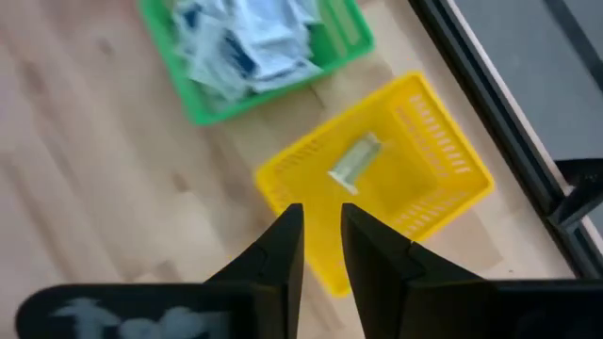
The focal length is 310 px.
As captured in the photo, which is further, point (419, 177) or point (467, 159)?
point (419, 177)

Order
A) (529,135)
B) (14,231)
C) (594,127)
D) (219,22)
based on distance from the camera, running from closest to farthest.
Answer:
(219,22), (14,231), (529,135), (594,127)

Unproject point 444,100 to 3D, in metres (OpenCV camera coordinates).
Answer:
(0.140, -0.068, 0.297)

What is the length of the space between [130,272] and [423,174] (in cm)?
27.8

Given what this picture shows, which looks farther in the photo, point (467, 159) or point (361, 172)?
point (361, 172)

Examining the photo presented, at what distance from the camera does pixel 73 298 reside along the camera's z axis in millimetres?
34

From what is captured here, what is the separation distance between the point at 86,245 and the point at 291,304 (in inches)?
10.56

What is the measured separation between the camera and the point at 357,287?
0.09m

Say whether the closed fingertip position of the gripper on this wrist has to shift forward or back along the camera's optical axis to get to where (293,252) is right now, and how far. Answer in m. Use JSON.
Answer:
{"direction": "back", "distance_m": 0.039}

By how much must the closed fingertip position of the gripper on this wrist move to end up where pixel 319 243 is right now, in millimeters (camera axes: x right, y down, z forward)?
(7, 48, 169)

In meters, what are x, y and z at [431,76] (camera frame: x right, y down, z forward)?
(0.128, -0.091, 0.298)

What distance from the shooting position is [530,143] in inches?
11.25

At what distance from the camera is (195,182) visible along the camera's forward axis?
0.904 ft

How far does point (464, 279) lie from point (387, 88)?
0.20 m

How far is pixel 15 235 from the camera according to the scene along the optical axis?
0.26 m

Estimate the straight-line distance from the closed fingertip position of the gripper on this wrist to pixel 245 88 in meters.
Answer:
0.17

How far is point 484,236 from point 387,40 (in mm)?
211

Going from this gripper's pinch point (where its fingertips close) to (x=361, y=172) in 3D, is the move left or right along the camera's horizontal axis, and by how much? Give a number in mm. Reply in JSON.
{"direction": "right", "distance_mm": 45}

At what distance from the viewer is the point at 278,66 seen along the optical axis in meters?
0.23

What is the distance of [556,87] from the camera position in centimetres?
96.7

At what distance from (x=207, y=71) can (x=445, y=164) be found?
0.700ft

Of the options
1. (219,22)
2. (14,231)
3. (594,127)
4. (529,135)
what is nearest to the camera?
(219,22)

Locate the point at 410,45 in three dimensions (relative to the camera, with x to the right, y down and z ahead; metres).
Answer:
(0.108, -0.122, 0.298)

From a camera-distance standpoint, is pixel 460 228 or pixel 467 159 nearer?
pixel 467 159

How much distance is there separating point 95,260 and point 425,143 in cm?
30.8

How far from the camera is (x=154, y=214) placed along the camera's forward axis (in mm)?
271

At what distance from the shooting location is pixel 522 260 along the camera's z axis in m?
0.29
